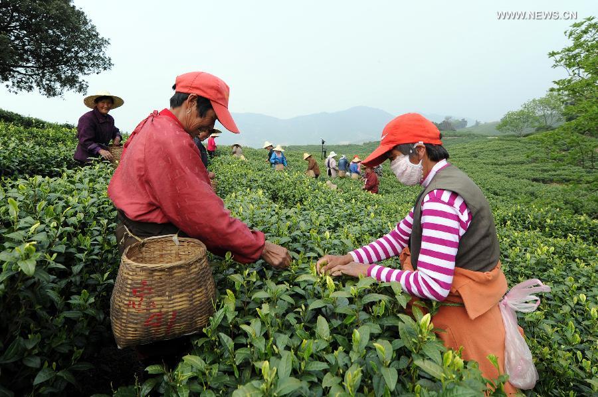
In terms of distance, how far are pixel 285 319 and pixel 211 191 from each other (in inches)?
33.1

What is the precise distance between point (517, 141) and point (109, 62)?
1758 inches

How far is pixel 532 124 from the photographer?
58406 mm

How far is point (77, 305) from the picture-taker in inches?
81.6

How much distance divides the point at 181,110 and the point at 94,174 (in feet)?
10.0

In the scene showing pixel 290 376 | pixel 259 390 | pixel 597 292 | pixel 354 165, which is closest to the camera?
pixel 259 390

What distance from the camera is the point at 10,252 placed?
1.44 metres

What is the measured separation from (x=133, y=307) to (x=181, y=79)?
1482mm

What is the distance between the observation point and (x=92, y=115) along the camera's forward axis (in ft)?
17.4

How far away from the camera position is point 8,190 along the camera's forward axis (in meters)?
2.81

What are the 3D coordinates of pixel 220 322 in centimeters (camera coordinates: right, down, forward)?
(-41, 64, 160)

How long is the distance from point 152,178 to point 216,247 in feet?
1.89

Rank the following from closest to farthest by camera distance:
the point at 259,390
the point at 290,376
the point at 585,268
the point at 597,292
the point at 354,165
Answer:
the point at 259,390 → the point at 290,376 → the point at 597,292 → the point at 585,268 → the point at 354,165

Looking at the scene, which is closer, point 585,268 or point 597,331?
point 597,331

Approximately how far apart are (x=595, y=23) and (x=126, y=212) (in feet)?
42.4

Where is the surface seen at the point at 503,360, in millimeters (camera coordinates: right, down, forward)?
(1144, 906, 1735)

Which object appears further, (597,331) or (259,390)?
(597,331)

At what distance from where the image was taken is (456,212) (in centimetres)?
162

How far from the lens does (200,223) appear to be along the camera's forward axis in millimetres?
1797

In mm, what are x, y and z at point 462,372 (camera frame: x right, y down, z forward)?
(625, 668, 1188)

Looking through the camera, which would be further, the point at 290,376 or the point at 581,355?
the point at 581,355

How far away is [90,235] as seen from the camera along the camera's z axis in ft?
8.43

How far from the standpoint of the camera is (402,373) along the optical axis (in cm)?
137
